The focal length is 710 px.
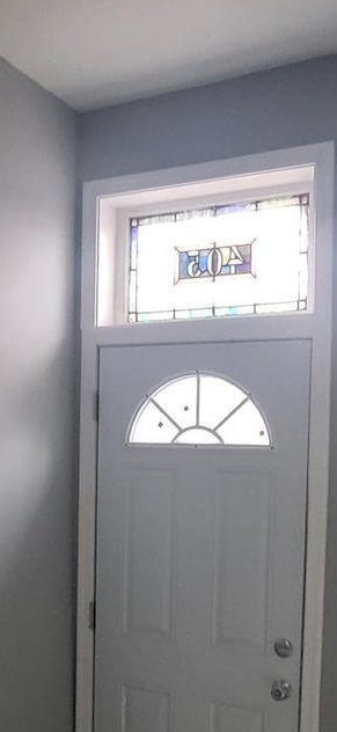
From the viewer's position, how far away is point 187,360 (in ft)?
7.83

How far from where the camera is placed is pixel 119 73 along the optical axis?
2.43 m

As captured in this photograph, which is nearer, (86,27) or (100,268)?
(86,27)

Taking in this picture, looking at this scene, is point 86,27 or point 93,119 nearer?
point 86,27

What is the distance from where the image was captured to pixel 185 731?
2.22 meters

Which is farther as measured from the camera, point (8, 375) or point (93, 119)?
point (93, 119)

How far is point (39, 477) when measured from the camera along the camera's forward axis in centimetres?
234

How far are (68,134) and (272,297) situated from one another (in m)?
0.93

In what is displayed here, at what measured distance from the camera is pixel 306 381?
2.18m

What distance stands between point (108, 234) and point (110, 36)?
0.64 meters

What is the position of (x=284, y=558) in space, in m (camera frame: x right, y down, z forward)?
(0.36, 0.61, 2.14)

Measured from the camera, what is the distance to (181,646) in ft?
7.44

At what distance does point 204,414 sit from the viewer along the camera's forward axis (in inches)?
92.4

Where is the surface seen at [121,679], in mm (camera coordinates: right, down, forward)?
(-171, 1113, 2358)

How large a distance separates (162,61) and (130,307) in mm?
758

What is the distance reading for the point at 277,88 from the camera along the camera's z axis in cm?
237

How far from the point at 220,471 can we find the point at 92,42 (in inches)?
51.5

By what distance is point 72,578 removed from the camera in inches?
97.6

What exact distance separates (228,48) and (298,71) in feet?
0.76

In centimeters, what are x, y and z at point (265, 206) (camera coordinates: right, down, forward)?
(32, -49, 243)

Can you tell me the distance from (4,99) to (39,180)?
250 millimetres
